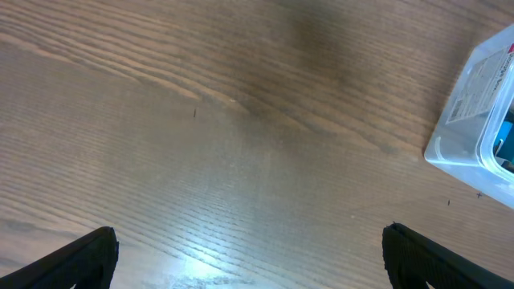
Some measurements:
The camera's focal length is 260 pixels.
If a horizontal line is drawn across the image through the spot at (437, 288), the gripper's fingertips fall above it.
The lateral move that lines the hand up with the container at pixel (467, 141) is 8 inches right.
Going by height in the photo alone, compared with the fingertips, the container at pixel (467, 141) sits higher.
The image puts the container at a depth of 10 inches.
